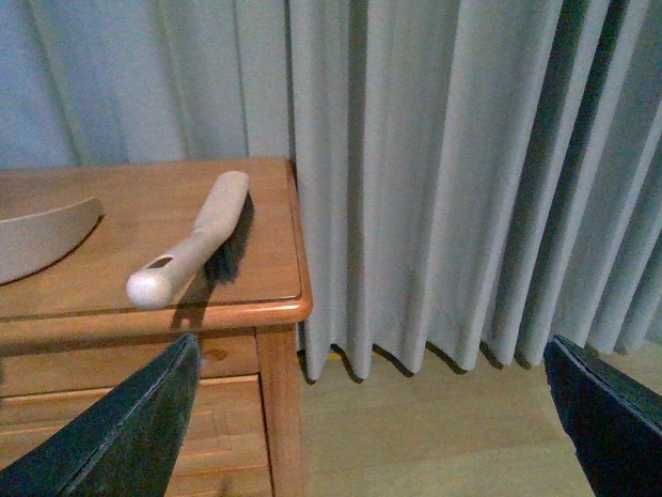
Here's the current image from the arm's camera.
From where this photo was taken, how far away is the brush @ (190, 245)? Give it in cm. 31.9
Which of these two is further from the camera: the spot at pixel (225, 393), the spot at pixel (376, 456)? spot at pixel (376, 456)
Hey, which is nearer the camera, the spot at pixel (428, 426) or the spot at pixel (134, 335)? spot at pixel (134, 335)
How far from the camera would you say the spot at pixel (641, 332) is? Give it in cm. 104.1
